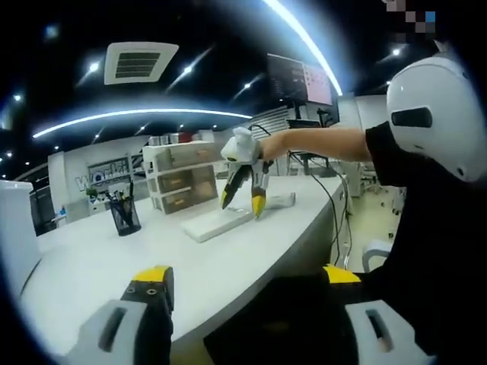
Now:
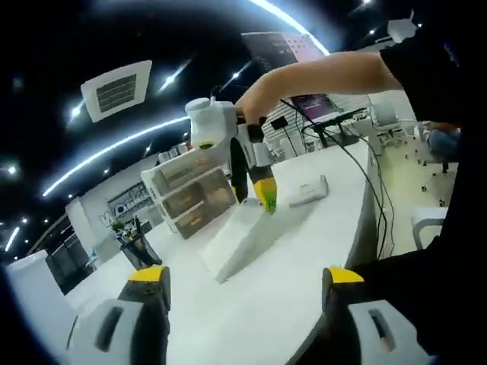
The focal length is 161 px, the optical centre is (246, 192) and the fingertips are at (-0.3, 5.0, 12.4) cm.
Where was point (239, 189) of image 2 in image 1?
[229, 194]
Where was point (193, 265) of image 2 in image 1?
[175, 232]
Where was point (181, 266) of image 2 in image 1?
[162, 232]
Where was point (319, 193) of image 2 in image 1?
[285, 204]
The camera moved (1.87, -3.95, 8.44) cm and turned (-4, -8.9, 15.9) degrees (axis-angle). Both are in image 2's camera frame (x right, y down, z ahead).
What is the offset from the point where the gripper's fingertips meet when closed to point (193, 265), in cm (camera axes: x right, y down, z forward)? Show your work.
Match in image 1: (175, 232)
Lens distortion: significant, but it mostly cancels in the depth
With the camera's turn undone = (175, 232) rotated by (4, 8.9, -15.9) degrees = (215, 232)
Parallax in y = 232 - 265 = -33 px
Pixels from centre = 232 - 192 = 40 px
Depth = (focal length · move down - pixels from centre · move ahead) / parallax = (161 · (-3.95) - 40 · 8.44) / (-33) = (-635.95 - 337.6) / (-33) = -973.55 / (-33) = 29.5 cm
Right of the camera ≈ -10.9 cm
Down from the camera ≈ 15.0 cm
From the fingertips = (right, down, depth) - fingertips = (-10.9, 15.0, 29.5) - (-0.3, 5.0, 12.4) = (-10.6, 10.0, 17.1) cm
Is that point where the fingertips would close? no
